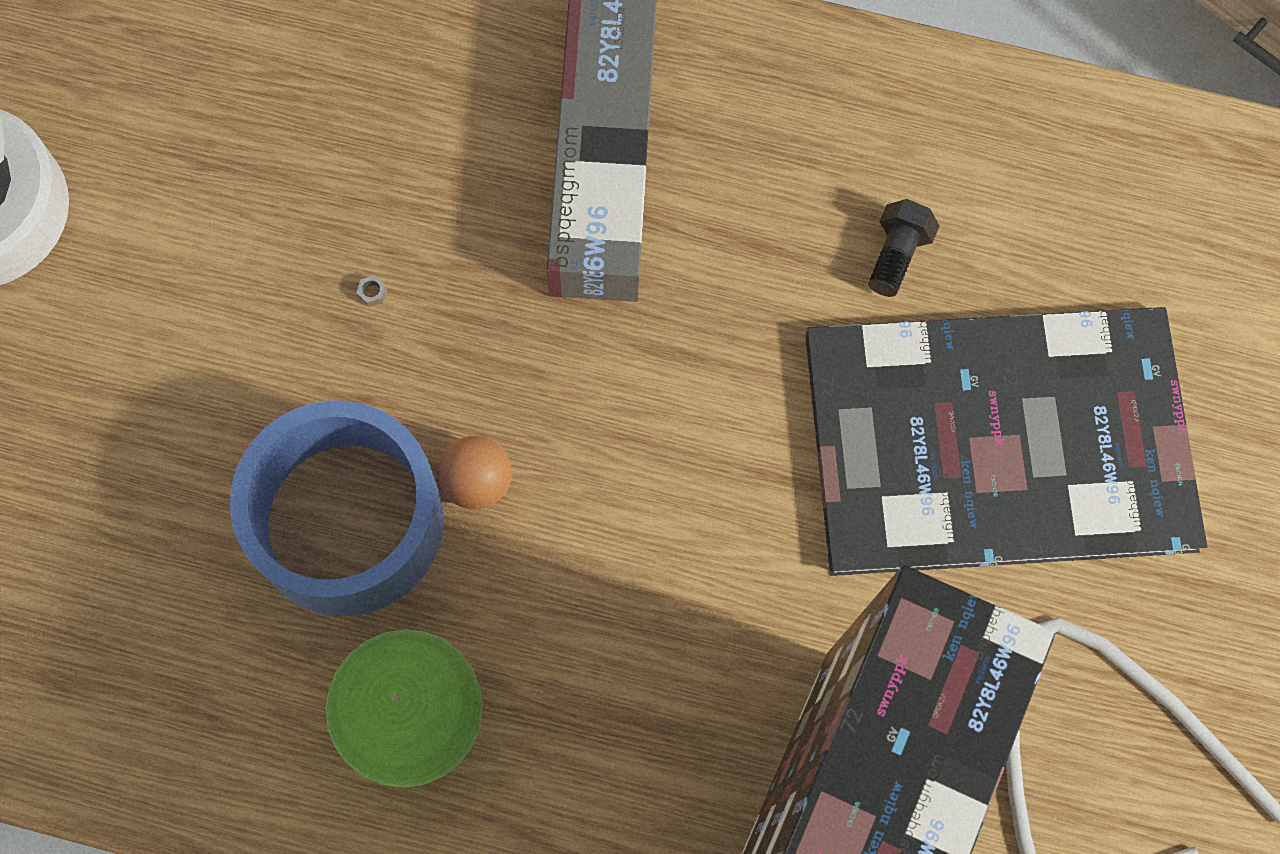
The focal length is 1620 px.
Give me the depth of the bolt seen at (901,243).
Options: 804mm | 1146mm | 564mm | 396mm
804mm
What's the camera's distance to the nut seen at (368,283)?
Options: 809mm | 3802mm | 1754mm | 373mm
809mm
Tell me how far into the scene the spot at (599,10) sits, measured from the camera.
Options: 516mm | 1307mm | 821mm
821mm
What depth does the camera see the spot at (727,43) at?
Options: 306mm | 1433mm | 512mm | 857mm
857mm
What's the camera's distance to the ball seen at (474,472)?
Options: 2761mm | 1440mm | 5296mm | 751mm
751mm
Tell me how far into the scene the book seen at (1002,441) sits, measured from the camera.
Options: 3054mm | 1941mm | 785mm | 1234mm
785mm
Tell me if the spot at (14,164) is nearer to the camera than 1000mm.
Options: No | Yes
Yes
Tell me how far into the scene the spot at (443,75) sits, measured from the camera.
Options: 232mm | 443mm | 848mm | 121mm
848mm
